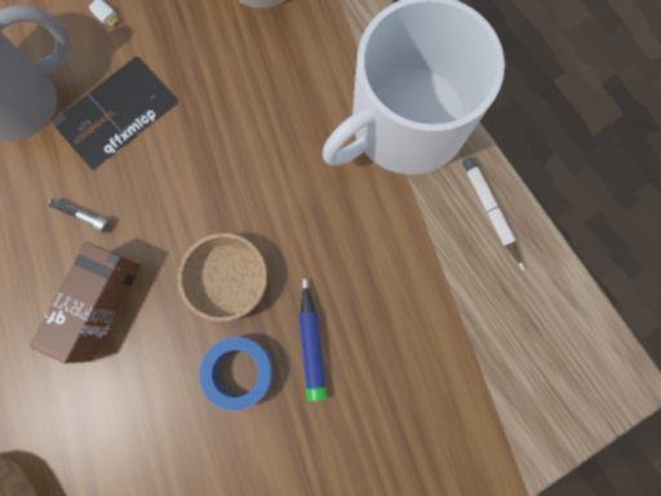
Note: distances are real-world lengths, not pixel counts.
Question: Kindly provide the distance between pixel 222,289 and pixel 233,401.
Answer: 80 millimeters

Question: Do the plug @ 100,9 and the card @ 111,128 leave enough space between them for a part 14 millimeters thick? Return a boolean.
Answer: true

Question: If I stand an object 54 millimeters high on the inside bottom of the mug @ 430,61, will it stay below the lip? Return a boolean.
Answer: true

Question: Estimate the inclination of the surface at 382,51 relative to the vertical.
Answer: 0°

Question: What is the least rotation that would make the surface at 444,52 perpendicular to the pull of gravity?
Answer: 90°

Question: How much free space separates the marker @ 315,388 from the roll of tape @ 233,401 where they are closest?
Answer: 22 millimeters

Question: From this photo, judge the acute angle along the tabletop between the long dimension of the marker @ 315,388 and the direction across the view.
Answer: 84°

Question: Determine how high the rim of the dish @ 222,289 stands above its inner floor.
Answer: 19 millimeters

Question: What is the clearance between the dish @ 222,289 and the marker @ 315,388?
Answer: 26 millimeters

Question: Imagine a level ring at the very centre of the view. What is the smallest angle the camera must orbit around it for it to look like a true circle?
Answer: 10°

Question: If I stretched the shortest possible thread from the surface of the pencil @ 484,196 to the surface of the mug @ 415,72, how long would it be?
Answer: 8 millimeters

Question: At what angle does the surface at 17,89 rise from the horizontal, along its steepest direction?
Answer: 90°

